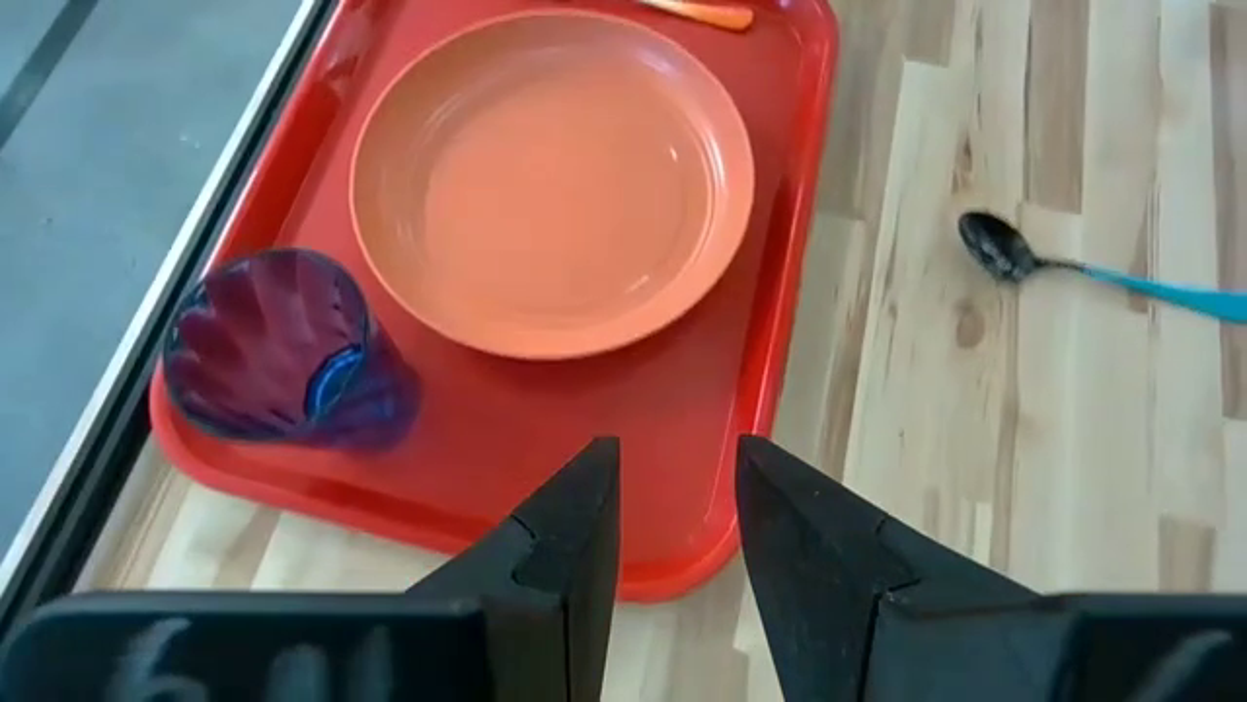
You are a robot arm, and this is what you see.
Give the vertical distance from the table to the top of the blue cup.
roughly 4.4 inches
